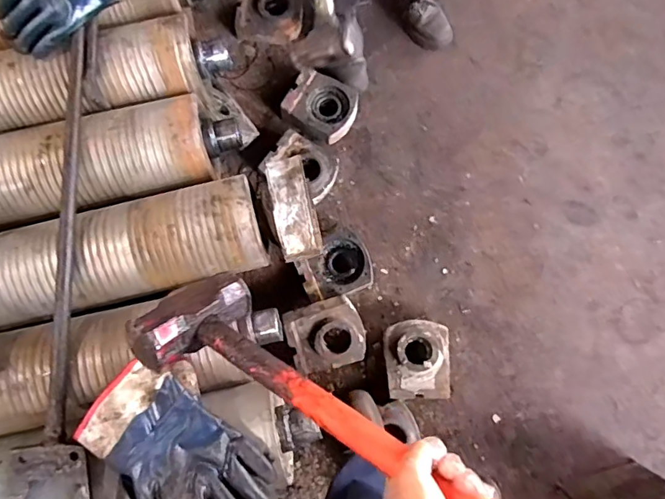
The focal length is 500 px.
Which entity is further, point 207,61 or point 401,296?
point 401,296

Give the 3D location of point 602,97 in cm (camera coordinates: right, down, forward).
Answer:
(75.9, -42.9, 139.2)

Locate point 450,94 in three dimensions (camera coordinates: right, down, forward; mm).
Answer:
(335, -442, 1406)

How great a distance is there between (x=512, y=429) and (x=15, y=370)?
107.1 centimetres

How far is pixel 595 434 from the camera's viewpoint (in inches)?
48.31

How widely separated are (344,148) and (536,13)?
70.9 centimetres

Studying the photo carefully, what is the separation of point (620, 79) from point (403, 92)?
0.612 m

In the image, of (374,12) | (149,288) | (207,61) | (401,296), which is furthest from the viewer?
(374,12)

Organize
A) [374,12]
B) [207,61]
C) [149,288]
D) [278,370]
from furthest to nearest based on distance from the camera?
1. [374,12]
2. [207,61]
3. [149,288]
4. [278,370]

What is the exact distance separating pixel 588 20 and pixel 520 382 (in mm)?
1072

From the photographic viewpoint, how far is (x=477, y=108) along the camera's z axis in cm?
139.7

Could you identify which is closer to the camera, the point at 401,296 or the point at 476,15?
the point at 401,296

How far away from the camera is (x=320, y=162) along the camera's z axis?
1.299 metres

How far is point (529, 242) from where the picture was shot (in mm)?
1336

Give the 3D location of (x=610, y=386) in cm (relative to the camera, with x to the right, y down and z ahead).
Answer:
(70.1, 34.7, 125.0)

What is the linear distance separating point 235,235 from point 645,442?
114.4cm

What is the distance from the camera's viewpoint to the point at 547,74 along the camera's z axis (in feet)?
4.717

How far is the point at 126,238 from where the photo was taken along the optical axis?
73.7 cm

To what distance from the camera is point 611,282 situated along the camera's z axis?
4.297ft

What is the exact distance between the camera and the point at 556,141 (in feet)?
4.521

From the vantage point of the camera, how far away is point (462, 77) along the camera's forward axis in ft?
4.644

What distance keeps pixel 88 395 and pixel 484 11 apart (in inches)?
56.40

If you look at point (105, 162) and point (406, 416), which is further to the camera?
point (406, 416)
